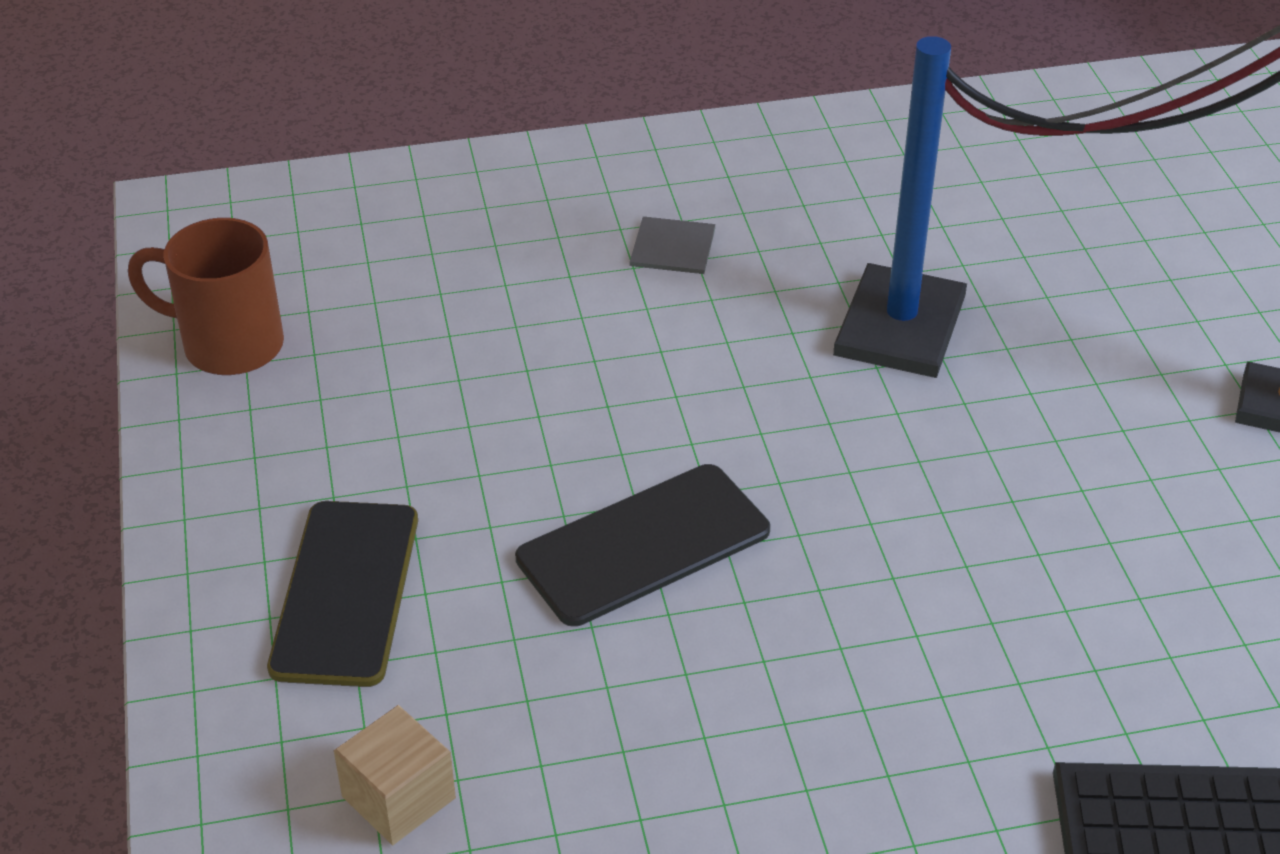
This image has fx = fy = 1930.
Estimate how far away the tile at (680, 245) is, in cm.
143.4
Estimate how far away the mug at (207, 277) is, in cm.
131.9
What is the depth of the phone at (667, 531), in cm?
128.4
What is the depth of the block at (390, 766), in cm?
108.0
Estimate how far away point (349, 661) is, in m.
1.143
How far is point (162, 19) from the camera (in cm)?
281.2
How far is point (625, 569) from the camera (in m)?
1.196
